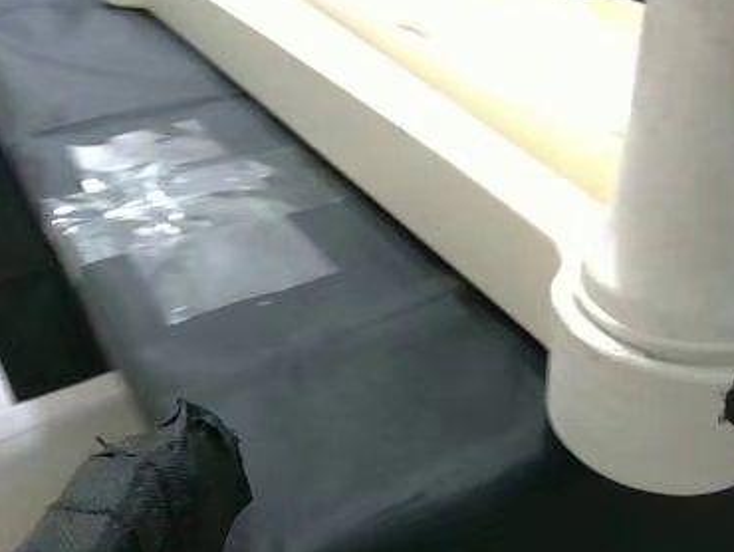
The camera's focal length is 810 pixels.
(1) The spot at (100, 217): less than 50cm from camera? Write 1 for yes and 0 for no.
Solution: 1
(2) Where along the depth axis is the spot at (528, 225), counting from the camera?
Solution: It's about 22.2cm away.
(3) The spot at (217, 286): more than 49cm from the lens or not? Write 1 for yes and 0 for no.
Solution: 0
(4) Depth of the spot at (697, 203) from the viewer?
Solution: Close to 15.0cm.
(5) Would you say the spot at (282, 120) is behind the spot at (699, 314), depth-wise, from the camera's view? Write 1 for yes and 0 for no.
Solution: 1
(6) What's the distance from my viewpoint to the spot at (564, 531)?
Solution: I'd estimate 20.3cm.
